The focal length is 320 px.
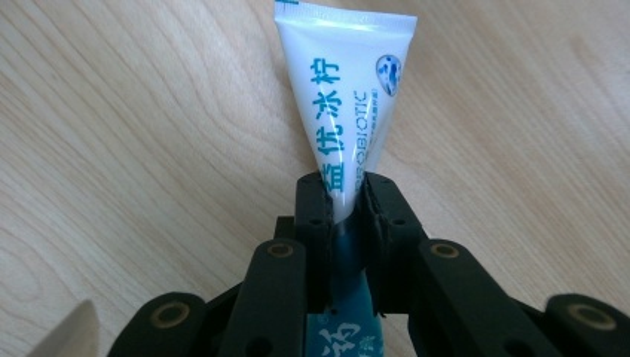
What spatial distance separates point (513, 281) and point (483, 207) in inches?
1.35

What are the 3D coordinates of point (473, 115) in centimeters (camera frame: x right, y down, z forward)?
(6.6, -2.6, 13.4)

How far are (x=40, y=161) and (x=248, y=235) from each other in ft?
0.259

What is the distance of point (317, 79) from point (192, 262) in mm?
83

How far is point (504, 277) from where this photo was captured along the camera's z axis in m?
0.135

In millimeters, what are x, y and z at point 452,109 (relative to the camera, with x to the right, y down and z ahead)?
(57, -28, 133)

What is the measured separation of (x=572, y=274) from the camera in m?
0.138

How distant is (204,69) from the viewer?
0.123 m

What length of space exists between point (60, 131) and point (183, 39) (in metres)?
0.056

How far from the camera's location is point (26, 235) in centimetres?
11.4

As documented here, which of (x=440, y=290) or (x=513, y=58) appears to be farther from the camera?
(x=513, y=58)

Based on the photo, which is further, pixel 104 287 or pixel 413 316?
pixel 104 287

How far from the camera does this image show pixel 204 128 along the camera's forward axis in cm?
12.2

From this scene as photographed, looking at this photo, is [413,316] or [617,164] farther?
[617,164]

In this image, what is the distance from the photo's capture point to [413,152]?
0.131 m

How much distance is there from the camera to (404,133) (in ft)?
0.429

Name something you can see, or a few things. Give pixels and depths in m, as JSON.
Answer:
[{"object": "white tube", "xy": [345, 95], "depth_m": 0.082}, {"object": "counter", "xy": [112, 112], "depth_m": 0.118}]

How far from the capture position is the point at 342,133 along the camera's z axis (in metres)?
0.084
